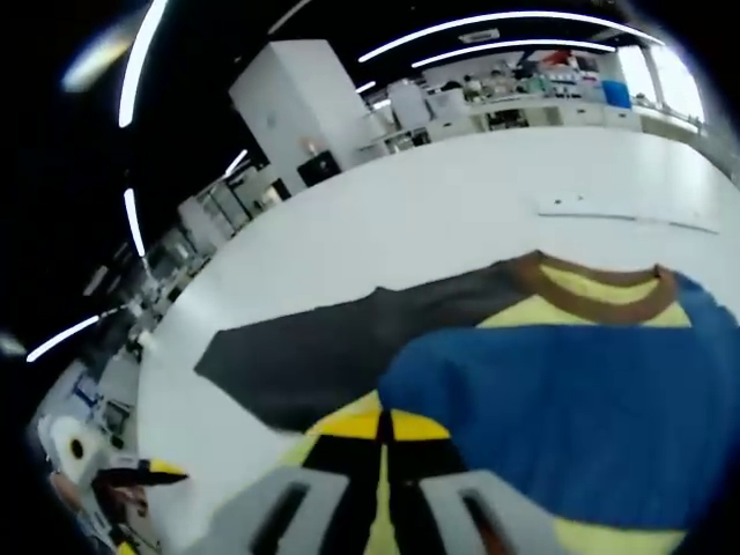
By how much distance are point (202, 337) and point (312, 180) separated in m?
2.142

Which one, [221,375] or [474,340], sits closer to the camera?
[474,340]

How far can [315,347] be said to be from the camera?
21.8 centimetres

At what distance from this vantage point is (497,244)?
215mm

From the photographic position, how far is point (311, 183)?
2.150 meters

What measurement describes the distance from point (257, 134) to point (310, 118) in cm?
88.4

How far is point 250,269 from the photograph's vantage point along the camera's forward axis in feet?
1.743

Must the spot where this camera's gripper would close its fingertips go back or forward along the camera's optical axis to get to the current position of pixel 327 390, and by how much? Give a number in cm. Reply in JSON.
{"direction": "forward", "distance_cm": 4.5}

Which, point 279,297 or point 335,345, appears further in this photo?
point 279,297

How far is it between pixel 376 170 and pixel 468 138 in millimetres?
317

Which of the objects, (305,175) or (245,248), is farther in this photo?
(305,175)

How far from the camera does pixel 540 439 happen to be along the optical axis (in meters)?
0.085

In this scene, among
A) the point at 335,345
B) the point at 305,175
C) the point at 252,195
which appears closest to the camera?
the point at 335,345

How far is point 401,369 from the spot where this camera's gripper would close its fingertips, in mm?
16

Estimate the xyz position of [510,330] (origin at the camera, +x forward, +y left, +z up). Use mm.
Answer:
(136, -81, -20)

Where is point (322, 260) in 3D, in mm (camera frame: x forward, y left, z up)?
(359, 89, 56)

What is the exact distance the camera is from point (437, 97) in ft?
4.695

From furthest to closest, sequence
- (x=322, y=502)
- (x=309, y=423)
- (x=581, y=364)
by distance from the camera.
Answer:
(x=309, y=423)
(x=581, y=364)
(x=322, y=502)

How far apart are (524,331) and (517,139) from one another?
0.593 metres

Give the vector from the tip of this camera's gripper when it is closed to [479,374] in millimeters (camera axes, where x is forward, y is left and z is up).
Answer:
(-5, -43, 13)

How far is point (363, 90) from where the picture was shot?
4.196 m

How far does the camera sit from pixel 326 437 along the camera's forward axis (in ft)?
0.262

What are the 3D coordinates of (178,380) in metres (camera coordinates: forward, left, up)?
(0.322, 0.383, -0.158)

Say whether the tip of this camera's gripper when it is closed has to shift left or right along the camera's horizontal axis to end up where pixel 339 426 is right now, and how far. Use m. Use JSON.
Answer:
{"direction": "left", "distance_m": 0.028}

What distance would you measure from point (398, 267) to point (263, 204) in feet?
18.470

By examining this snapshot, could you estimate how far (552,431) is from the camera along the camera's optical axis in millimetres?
84

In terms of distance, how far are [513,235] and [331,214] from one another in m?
0.417
